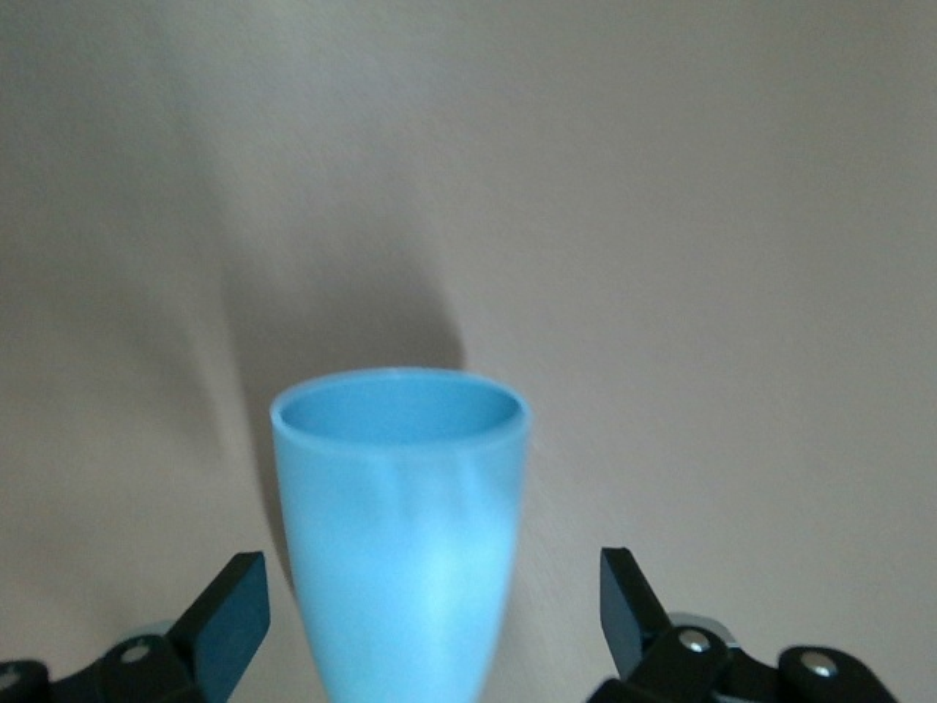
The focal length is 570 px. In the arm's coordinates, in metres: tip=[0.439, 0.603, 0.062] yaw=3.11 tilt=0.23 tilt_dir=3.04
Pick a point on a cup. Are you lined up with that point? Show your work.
Cup: pixel (398, 513)
Spot straight below the gripper: (434, 560)
Offset right in the picture ≈ -0.011 m
Offset up in the picture ≈ 0.018 m
Picture right, in the arm's axes = (cos(yaw), sin(yaw)) = (cos(3.11), sin(3.11)) = (-1.000, 0.032)
Picture up, in the arm's axes = (-sin(yaw), cos(yaw)) = (-0.032, -1.000)
Move = offset right × picture right + offset up × picture up = -0.011 × (-1.000, 0.032) + 0.018 × (-0.032, -1.000) = (0.010, -0.018) m
Goal = tip + move = (0.439, 0.603) + (0.010, -0.018) = (0.449, 0.585) m
Length of the move = √(0.010² + (-0.018)²) = 0.021 m
Lined up (within 0.02 m)? 0.021 ≥ 0.02, so no
